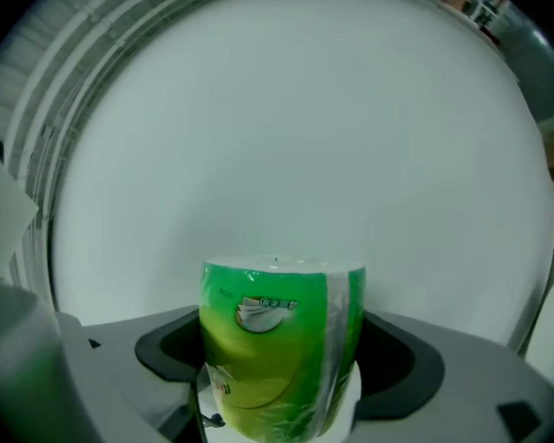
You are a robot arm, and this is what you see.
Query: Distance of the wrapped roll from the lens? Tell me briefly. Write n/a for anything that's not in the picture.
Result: Estimated at 5.3 centimeters.
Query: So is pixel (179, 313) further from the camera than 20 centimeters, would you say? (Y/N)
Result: N
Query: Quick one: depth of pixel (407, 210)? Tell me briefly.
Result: It's roughly 14.4 centimeters from the lens.
